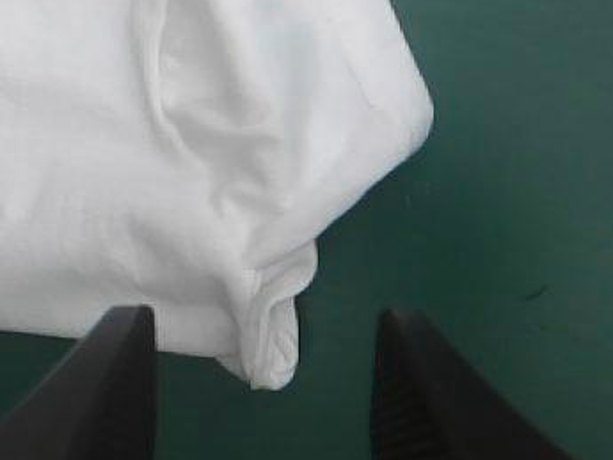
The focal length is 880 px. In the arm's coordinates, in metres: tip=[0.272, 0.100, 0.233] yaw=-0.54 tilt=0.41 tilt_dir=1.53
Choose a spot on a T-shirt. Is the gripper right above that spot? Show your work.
T-shirt: pixel (274, 288)
Spot straight below the gripper: (356, 243)
Gap right in the picture ~ -0.020 m
Gap up in the picture ~ -0.011 m
Picture right, in the arm's axes = (cos(yaw), sin(yaw)) = (cos(-0.54), sin(-0.54)) = (0.858, -0.514)
Picture up, in the arm's axes = (-sin(yaw), cos(yaw)) = (0.514, 0.858)
Move = gap right * picture right + gap up * picture up = -0.020 * (0.858, -0.514) + (-0.011) * (0.514, 0.858) = (-0.023, 0.001) m
Goal = tip + move = (0.272, 0.100) + (-0.023, 0.001) = (0.249, 0.101) m
Length of the move = sqrt((-0.023)**2 + 0.001**2) = 0.023 m
Lined up (within 0.02 m)? 0.023 >= 0.02, so no
